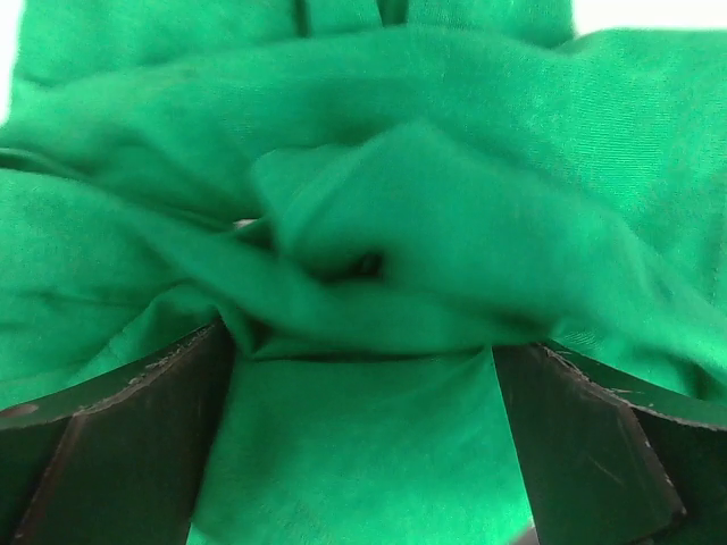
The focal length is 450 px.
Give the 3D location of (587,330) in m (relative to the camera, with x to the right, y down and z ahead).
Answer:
(0.059, 0.015, 0.118)

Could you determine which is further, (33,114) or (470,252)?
(33,114)

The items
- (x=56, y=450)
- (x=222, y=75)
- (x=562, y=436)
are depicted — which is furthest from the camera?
(x=222, y=75)

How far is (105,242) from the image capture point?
0.120 meters

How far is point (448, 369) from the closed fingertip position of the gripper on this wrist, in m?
0.034

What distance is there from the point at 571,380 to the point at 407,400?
0.048m

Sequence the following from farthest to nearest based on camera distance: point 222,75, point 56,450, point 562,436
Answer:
point 222,75, point 562,436, point 56,450

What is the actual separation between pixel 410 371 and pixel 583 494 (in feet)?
0.171

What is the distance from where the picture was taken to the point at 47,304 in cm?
12.4

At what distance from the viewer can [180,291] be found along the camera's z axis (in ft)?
0.414

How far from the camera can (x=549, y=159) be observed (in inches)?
4.63

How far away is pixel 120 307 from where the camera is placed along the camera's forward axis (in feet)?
0.420

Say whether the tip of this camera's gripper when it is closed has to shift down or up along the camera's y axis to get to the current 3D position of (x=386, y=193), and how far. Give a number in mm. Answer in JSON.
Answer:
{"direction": "up", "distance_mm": 37}

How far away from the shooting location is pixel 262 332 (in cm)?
12.7

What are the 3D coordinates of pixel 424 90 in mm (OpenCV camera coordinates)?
(15, -48, 115)

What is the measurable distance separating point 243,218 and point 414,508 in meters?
0.096

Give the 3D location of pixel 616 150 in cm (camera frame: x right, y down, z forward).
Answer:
(6.8, -3.4, 12.1)

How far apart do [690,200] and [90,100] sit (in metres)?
0.178

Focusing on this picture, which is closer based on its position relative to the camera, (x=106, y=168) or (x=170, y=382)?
(x=170, y=382)

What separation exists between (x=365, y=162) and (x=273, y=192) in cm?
2.6

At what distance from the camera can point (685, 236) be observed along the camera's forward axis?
133 millimetres

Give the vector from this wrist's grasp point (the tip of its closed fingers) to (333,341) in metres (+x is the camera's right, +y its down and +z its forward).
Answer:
(-0.007, 0.000, -0.030)

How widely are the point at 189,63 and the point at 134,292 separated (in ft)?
0.218

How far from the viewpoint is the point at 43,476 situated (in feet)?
0.204

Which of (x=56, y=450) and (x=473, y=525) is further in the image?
(x=473, y=525)

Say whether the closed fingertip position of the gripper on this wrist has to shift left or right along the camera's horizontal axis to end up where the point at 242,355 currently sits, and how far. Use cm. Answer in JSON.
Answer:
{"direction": "left", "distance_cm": 3.5}

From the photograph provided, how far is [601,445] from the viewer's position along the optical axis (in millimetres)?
81
